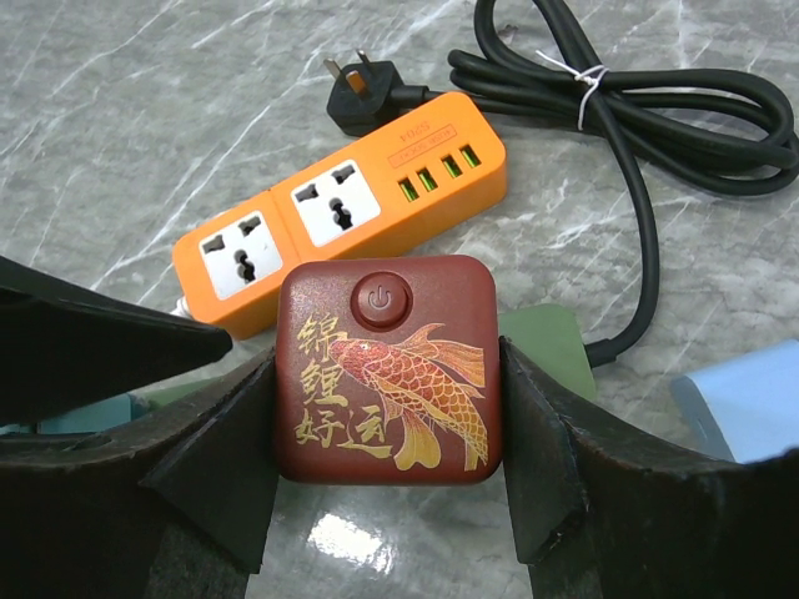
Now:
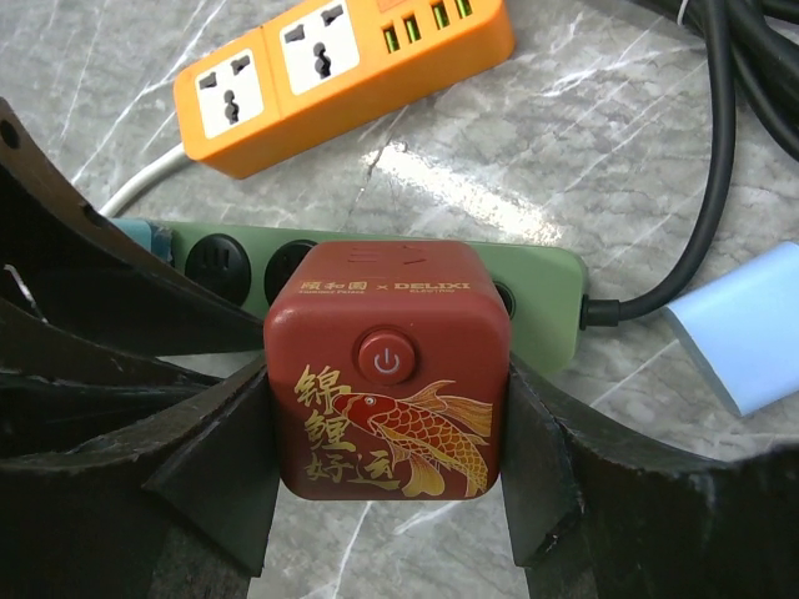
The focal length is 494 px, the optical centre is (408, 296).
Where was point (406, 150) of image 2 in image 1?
hidden
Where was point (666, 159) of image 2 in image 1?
[671, 294]
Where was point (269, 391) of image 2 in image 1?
on the gripper
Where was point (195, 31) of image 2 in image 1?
[177, 205]
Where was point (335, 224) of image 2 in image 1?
hidden
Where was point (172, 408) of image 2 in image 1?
on the gripper
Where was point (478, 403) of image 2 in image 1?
moved
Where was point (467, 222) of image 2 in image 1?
hidden
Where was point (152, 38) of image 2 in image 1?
[126, 212]
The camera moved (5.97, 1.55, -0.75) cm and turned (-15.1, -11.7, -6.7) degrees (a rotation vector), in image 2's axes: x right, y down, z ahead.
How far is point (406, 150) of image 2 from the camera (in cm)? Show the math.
Match in image 1: hidden, so can't triangulate
Depth ≈ 22.9 cm
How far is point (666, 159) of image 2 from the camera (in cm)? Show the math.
Match in image 1: (671, 294)
Lens distortion: small
With the camera's turn undone = (671, 294) rotated by (15.1, 11.7, 6.7) degrees = (836, 194)
Parallax in x = 836 - 666 = 170 px
Pixels from centre = 836 - 408 = 428 px
Depth = (focal length · move right - pixels from centre · move ahead) / parallax = (494 · 5.97 - 428 · (-0.75)) / 170 = (2949.18 - (-321)) / 170 = 3270.18 / 170 = 19.2 cm
